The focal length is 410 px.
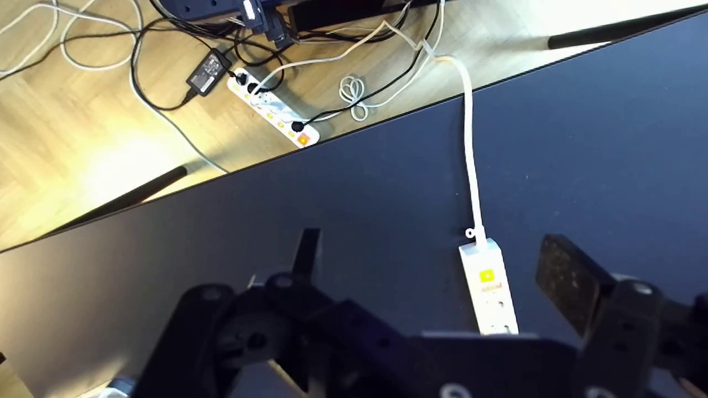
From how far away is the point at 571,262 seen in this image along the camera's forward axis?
137mm

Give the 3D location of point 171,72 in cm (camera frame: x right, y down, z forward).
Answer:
(-61.3, -42.8, 135.0)

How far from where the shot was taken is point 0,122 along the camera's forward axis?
140.2 cm

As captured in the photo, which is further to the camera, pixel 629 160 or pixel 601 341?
pixel 629 160

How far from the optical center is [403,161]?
555mm

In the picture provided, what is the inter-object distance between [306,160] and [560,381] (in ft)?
1.621

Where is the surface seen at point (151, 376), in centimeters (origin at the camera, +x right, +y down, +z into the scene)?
(-4.0, 3.5, 8.0)

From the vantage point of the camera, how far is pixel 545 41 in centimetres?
129.4

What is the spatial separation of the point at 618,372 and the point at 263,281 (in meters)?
0.567

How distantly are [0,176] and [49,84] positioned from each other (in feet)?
1.307

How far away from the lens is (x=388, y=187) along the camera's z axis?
1.858 ft

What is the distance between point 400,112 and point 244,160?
0.572 metres

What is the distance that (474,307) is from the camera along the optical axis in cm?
60.1

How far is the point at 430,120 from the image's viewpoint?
0.539m

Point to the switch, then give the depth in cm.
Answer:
[487,275], 56.7 cm

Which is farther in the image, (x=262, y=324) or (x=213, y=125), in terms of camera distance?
(x=213, y=125)

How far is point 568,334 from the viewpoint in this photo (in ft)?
2.102

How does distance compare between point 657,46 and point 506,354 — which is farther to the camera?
point 657,46
